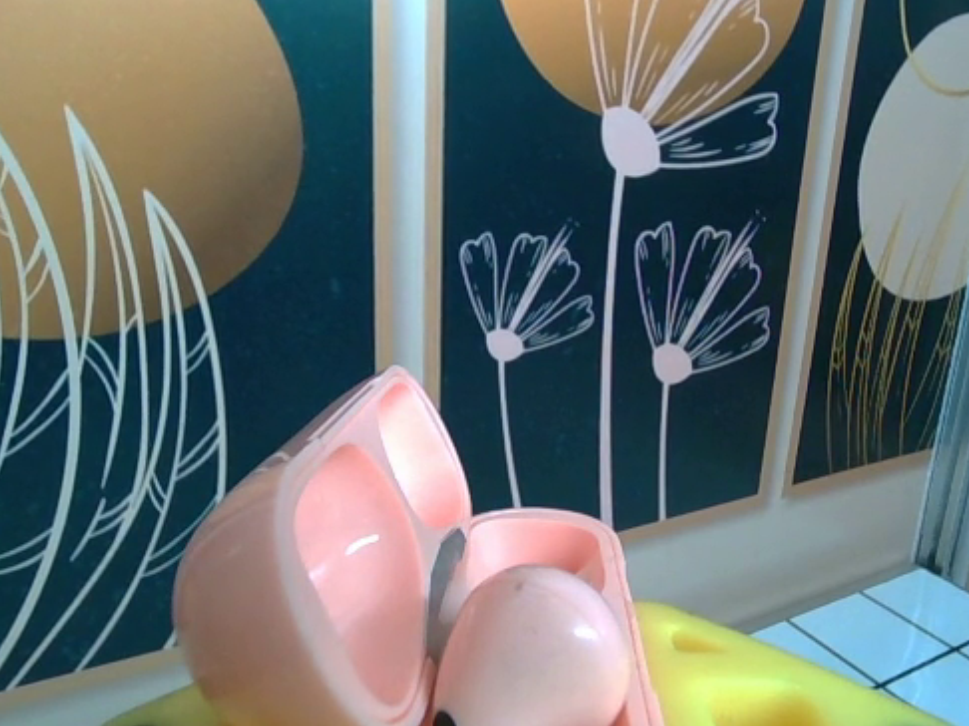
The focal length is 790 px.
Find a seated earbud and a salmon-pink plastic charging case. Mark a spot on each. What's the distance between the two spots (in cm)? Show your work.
Seated earbud: pixel (535, 665), depth ≈ 5.8 cm
Salmon-pink plastic charging case: pixel (302, 585), depth ≈ 5.6 cm
Offset in the image plane ≈ 1.8 cm
Depth offset = 5.8 - 5.6 = 0.2 cm
Distance = √(offset in the image plane² + depth offset²) = √(1.8² + 0.2²) = 1.8 cm
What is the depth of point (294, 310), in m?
0.449
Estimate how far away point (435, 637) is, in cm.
7.4
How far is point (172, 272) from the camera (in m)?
0.413
